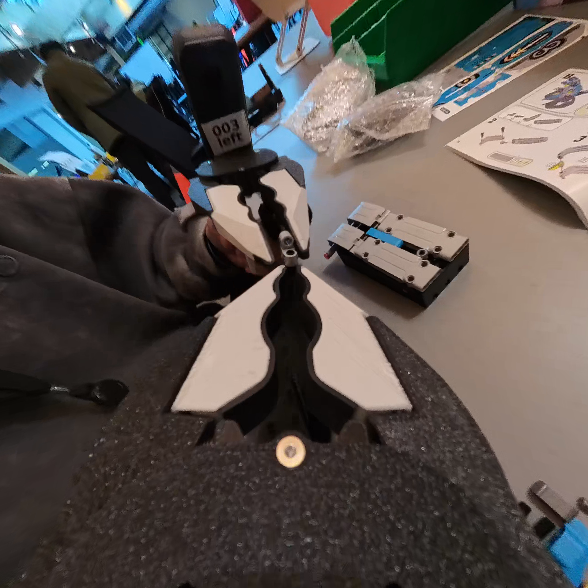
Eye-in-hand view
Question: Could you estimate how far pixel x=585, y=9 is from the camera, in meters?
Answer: The camera is separated from pixel x=585, y=9 by 0.293 meters.

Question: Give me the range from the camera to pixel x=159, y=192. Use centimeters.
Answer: Pixel x=159, y=192 sits 175.1 centimeters from the camera.

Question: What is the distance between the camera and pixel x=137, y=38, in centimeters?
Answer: From the lens, pixel x=137, y=38 is about 446.8 centimeters away.

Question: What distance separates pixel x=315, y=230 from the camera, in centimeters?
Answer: The distance from the camera to pixel x=315, y=230 is 34.5 centimeters.

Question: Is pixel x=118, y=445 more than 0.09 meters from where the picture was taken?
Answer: Nope.

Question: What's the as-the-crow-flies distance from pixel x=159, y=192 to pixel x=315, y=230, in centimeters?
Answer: The distance separating pixel x=159, y=192 and pixel x=315, y=230 is roughly 183.2 centimeters.

